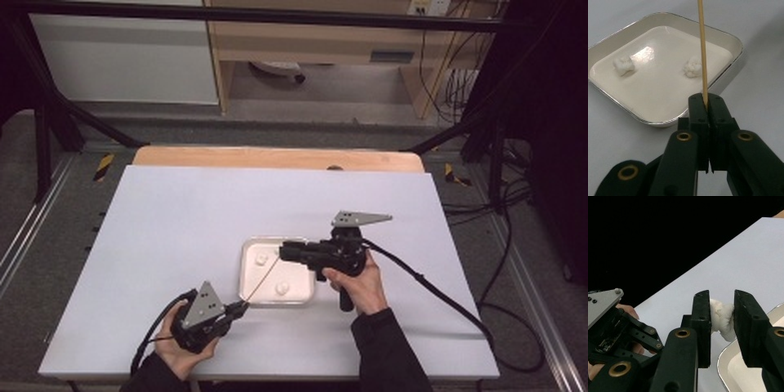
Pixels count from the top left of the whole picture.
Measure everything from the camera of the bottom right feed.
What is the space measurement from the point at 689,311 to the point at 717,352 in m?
0.13

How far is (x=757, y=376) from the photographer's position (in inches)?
8.05

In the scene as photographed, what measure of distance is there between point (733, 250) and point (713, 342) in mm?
296

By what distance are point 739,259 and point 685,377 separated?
417mm

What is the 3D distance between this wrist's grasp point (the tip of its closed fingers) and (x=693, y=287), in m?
0.34

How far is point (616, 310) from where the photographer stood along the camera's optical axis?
0.21 meters

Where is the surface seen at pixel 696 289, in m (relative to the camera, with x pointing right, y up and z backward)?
(0.028, 0.011, -0.436)

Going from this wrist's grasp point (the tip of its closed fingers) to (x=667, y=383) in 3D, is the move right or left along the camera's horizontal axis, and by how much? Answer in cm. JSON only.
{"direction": "left", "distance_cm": 2.7}

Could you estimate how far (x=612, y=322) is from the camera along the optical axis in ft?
0.69

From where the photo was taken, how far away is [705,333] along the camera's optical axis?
75mm

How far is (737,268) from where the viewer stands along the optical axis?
1.336 ft

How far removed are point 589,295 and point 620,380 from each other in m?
0.17

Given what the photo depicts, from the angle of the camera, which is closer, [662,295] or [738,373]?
[738,373]

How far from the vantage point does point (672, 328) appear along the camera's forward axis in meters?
0.37

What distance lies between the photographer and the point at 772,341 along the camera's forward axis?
62 mm

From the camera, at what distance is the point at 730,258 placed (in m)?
0.46

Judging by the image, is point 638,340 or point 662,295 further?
point 662,295

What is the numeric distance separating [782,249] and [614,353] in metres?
0.37

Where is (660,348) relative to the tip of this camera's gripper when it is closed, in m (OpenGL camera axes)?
(-0.051, -0.059, -0.107)

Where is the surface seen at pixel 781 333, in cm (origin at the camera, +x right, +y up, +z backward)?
(3.8, -1.6, -6.6)

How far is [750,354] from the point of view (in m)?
0.08

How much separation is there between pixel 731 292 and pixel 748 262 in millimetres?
99

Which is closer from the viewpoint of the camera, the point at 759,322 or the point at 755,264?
the point at 759,322

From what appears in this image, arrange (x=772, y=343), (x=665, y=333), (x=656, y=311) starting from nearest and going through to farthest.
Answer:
(x=772, y=343), (x=665, y=333), (x=656, y=311)

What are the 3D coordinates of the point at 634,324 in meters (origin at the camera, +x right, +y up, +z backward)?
(-0.065, -0.039, -0.234)

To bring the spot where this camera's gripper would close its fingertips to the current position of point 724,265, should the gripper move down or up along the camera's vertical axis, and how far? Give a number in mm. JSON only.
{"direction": "up", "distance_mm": 82}

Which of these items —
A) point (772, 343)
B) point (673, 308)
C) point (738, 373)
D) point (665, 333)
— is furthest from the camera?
point (673, 308)
